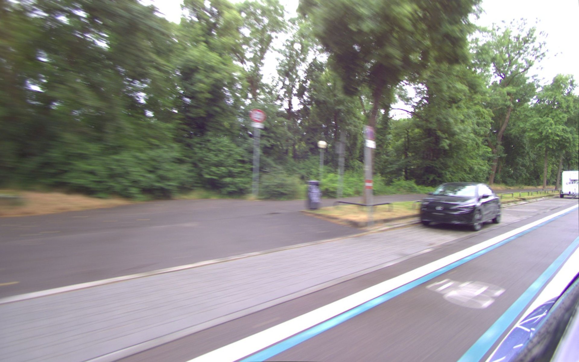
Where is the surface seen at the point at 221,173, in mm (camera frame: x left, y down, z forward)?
(3852, -230, 17884)

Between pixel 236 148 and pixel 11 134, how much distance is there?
443 inches

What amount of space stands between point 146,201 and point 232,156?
6.71 meters

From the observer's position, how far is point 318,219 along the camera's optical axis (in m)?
9.57

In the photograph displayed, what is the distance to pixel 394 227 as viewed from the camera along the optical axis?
30.6ft

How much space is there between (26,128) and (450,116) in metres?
24.5

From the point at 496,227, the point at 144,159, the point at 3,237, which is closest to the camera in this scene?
the point at 3,237

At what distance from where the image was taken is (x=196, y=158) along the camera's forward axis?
17836 millimetres

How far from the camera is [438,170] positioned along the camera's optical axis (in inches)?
1109

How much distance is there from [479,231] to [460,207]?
82 centimetres

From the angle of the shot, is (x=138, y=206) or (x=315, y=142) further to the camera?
(x=315, y=142)

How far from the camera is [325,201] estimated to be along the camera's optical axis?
1437 cm

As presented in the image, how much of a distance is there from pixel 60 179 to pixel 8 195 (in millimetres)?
2612

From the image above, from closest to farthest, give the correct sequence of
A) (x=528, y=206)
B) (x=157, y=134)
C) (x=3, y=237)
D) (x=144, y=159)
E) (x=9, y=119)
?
1. (x=3, y=237)
2. (x=9, y=119)
3. (x=144, y=159)
4. (x=157, y=134)
5. (x=528, y=206)

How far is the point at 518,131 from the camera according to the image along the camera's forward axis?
126ft

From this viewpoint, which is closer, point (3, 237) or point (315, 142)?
point (3, 237)

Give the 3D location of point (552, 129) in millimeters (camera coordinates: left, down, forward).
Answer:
(-28640, -4999, 32164)

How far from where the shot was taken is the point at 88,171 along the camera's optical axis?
11214mm

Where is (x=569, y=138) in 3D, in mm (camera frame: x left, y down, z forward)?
(-30635, -4008, 32343)

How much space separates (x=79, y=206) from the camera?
384 inches

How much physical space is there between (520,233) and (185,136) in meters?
19.3

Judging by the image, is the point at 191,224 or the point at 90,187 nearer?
the point at 191,224

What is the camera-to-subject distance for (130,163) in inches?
496
